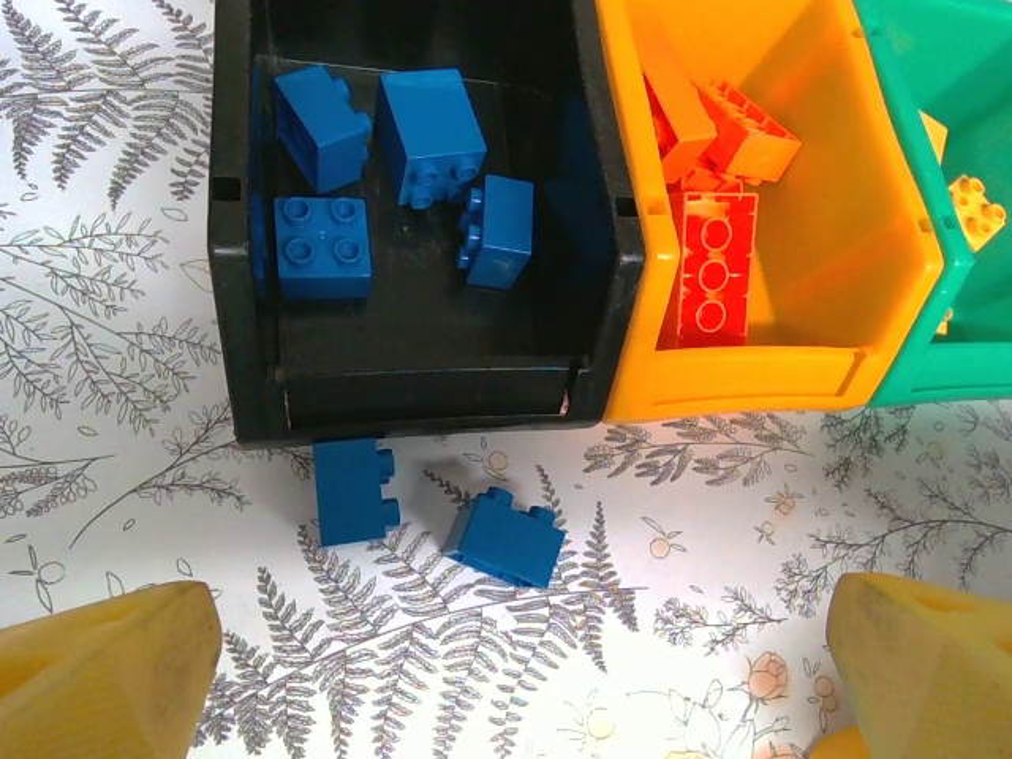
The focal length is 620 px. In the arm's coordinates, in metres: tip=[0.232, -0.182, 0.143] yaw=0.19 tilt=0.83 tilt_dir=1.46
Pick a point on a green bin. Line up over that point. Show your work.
Green bin: at (933, 370)
Going straight down, the gripper lands at: (405, 600)
Error right in the image ≈ 0.209 m
Error up in the image ≈ 0.086 m
Image right, in the arm's axes = (cos(yaw), sin(yaw)) = (cos(0.19), sin(0.19)) = (0.982, 0.189)
Image up, in the arm's axes = (-sin(yaw), cos(yaw)) = (-0.189, 0.982)
Move = error right × image right + error up × image up = 0.209 × (0.982, 0.189) + 0.086 × (-0.189, 0.982) = (0.189, 0.124) m
Goal = tip + move = (0.232, -0.182) + (0.189, 0.124) = (0.421, -0.058) m
Length of the move = √(0.189² + 0.124²) = 0.226 m
Lined up already (within 0.02 m)? 0.226 ≥ 0.02, so no
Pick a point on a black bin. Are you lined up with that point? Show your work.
Black bin: at (413, 396)
Going straight down, the gripper lands at: (405, 600)
Error right in the image ≈ -0.006 m
Error up in the image ≈ 0.061 m
Image right, in the arm's axes = (cos(yaw), sin(yaw)) = (cos(0.19), sin(0.19)) = (0.982, 0.189)
Image up, in the arm's axes = (-sin(yaw), cos(yaw)) = (-0.189, 0.982)
Move = error right × image right + error up × image up = -0.006 × (0.982, 0.189) + 0.061 × (-0.189, 0.982) = (-0.017, 0.059) m
Goal = tip + move = (0.232, -0.182) + (-0.017, 0.059) = (0.215, -0.123) m
Length of the move = √((-0.017)² + 0.059²) = 0.061 m
Lined up (within 0.02 m)? 0.061 ≥ 0.02, so no
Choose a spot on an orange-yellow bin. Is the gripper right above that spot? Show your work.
Orange-yellow bin: at (745, 386)
Going straight down, the gripper lands at: (405, 600)
Error right in the image ≈ 0.118 m
Error up in the image ≈ 0.074 m
Image right, in the arm's axes = (cos(yaw), sin(yaw)) = (cos(0.19), sin(0.19)) = (0.982, 0.189)
Image up, in the arm's axes = (-sin(yaw), cos(yaw)) = (-0.189, 0.982)
Move = error right × image right + error up × image up = 0.118 × (0.982, 0.189) + 0.074 × (-0.189, 0.982) = (0.102, 0.095) m
Goal = tip + move = (0.232, -0.182) + (0.102, 0.095) = (0.334, -0.087) m
Length of the move = √(0.102² + 0.095²) = 0.139 m
Lined up (within 0.02 m)? 0.139 ≥ 0.02, so no
